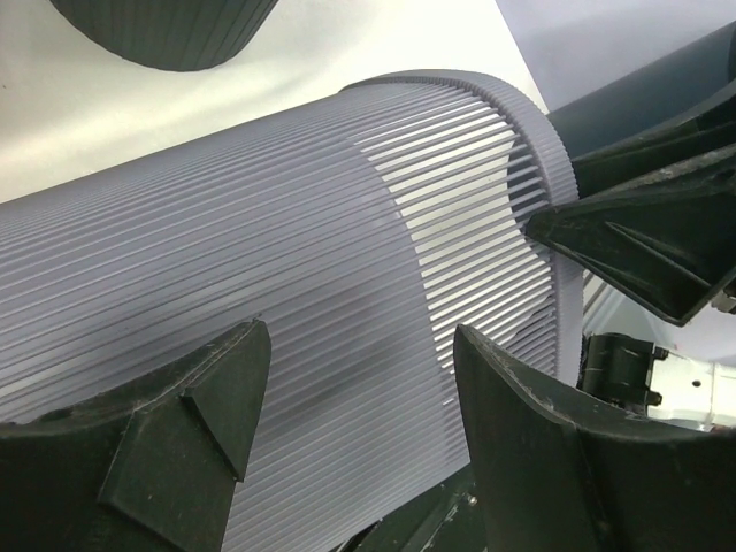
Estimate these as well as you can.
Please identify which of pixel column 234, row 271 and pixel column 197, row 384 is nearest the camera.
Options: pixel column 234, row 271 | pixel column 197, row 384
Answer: pixel column 197, row 384
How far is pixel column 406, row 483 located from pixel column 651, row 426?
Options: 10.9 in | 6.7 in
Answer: 6.7 in
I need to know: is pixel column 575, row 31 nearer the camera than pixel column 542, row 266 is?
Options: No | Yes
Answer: No
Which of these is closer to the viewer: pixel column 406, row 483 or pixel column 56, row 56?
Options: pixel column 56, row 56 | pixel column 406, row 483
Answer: pixel column 406, row 483
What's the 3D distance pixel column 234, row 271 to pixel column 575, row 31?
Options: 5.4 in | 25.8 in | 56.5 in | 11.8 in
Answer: 25.8 in
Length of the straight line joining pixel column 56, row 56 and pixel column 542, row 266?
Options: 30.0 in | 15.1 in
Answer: 15.1 in
